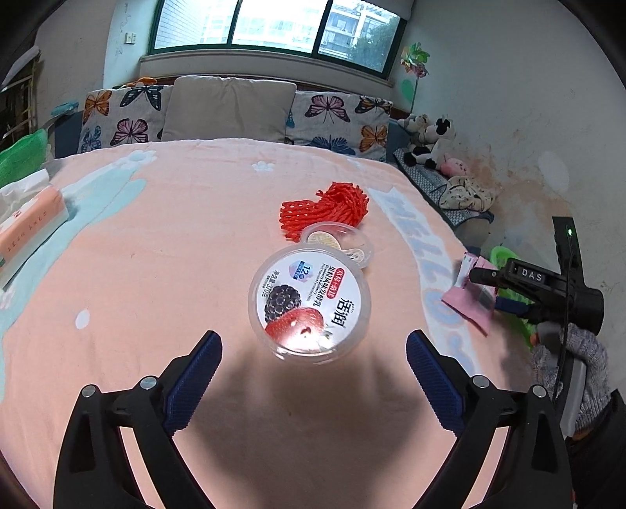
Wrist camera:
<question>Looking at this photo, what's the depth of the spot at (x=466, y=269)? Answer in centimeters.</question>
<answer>26.5 centimeters.</answer>
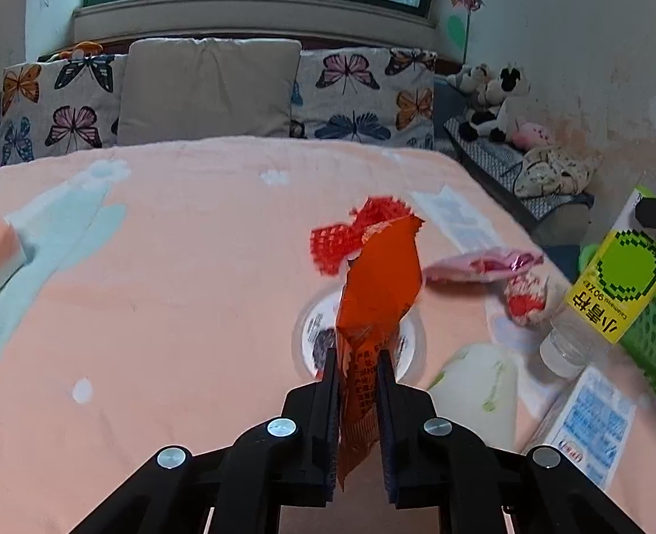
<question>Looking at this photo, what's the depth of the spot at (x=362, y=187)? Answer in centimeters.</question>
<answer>47.3 centimeters.</answer>
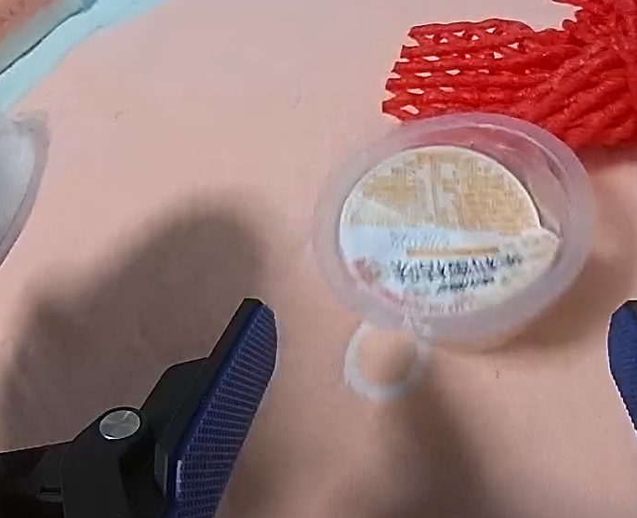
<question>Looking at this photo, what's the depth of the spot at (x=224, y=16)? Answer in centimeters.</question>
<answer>29.2 centimeters.</answer>
